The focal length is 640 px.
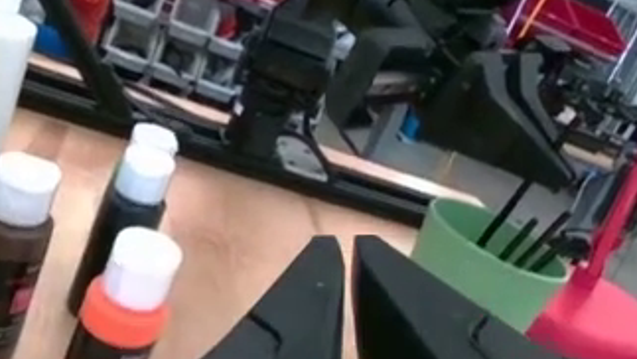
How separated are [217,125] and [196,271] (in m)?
0.27

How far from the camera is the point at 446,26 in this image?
33.8cm

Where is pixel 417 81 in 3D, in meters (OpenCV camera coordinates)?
(0.051, -0.051, 0.338)

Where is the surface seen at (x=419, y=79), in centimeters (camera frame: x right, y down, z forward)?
(5.2, -5.2, 33.8)

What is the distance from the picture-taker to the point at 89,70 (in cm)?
55.0

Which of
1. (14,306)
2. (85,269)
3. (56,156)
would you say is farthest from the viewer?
(56,156)

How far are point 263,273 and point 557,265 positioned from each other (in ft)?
0.67

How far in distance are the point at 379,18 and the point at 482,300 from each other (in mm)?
169

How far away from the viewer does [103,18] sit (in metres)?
2.25

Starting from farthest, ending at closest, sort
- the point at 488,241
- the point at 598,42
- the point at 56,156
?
the point at 598,42 > the point at 56,156 > the point at 488,241

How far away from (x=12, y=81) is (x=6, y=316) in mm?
118

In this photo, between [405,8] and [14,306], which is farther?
[405,8]

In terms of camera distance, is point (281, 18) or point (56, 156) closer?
point (56, 156)

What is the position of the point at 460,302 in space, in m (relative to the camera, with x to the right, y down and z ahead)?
(0.017, 0.015, 0.080)

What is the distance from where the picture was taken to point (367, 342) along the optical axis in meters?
0.09

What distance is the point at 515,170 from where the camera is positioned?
0.34 metres

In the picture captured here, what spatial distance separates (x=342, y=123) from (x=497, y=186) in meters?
3.95

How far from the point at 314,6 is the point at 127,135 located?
0.24 meters

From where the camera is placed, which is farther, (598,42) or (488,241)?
(598,42)

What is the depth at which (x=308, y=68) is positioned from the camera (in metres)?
0.59

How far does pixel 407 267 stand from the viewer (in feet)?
0.30

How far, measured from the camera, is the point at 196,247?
1.539 feet

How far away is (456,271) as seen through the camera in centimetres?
35.3
